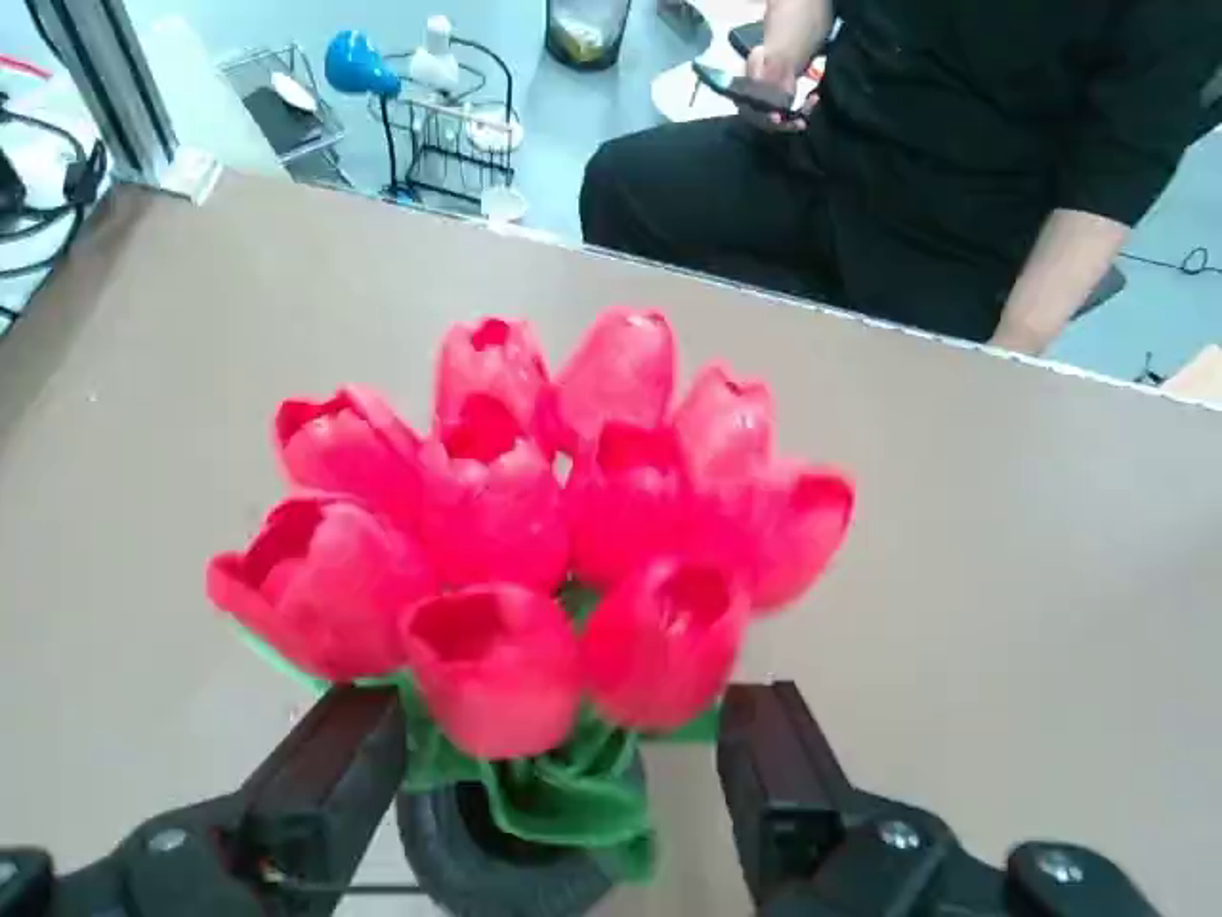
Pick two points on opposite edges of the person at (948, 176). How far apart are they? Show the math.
Physical span: about 77.3 cm
Opposite edges: (585, 176), (1171, 176)
Span in the image = 1171 - 585 = 586 px
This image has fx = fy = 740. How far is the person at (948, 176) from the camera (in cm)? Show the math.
Depth = focal length * physical span / span in the image = 740 * 77.3 / 586 = 97.6 cm
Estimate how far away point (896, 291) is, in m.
1.051
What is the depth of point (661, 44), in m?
2.250
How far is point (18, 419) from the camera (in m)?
0.495
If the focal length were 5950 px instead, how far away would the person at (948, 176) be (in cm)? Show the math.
Depth = focal length * physical span / span in the image = 5950 * 77.3 / 586 = 784.9 cm
